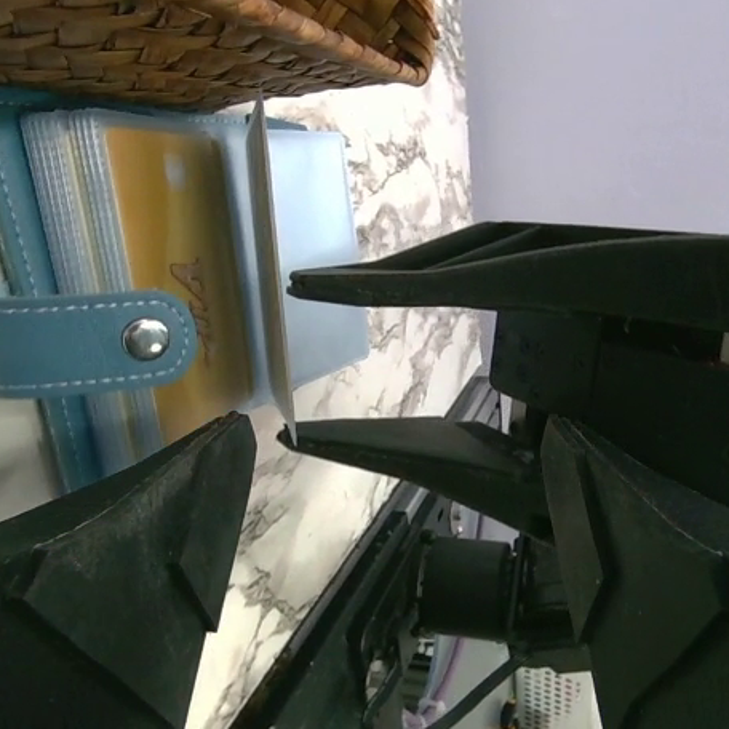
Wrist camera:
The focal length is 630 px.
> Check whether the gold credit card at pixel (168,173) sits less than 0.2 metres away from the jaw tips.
yes
